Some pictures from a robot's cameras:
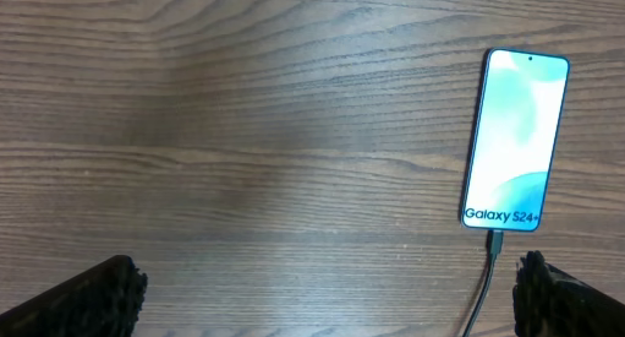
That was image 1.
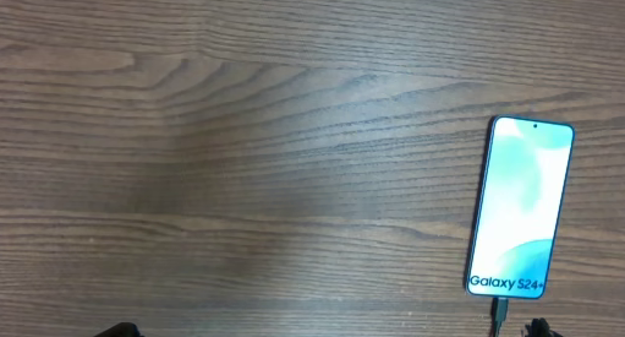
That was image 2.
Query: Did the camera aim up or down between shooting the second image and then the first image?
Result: down
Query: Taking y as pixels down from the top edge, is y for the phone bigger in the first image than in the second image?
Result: no
